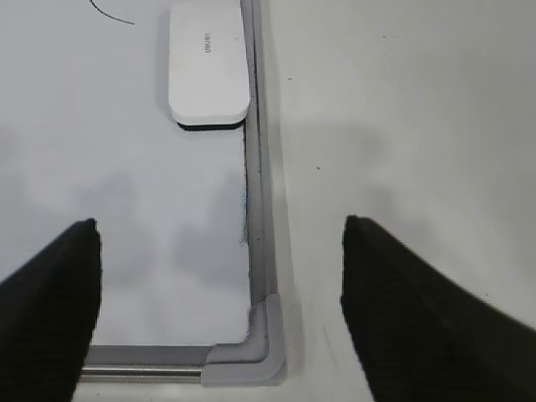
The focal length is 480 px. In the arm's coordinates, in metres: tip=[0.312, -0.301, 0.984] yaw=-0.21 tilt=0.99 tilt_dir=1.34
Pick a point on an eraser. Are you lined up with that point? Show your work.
Eraser: pixel (208, 63)
Going straight down, the gripper lands at: (204, 362)
Error right in the image ≈ 0.001 m
Error up in the image ≈ 0.206 m
Image right, in the arm's axes = (cos(yaw), sin(yaw)) = (cos(-0.21), sin(-0.21)) = (0.978, -0.208)
Image up, in the arm's axes = (-sin(yaw), cos(yaw)) = (0.208, 0.978)
Move = error right · image right + error up · image up = 0.001 · (0.978, -0.208) + 0.206 · (0.208, 0.978) = (0.044, 0.201) m
New position = tip + move = (0.312, -0.301) + (0.044, 0.201) = (0.356, -0.100) m
Distance to move = √(0.044² + 0.201²) = 0.206 m
Lined up (within 0.02 m)? 0.206 ≥ 0.02, so no
